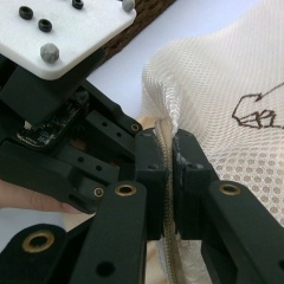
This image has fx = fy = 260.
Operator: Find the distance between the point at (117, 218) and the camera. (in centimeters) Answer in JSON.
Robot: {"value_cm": 6.1}
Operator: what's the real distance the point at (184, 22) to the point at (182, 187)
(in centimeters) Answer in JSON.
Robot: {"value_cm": 33.2}
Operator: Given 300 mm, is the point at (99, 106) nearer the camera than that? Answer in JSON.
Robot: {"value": true}
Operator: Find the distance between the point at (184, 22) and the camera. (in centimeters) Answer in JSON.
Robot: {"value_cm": 35.5}
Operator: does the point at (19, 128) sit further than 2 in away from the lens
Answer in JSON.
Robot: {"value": true}
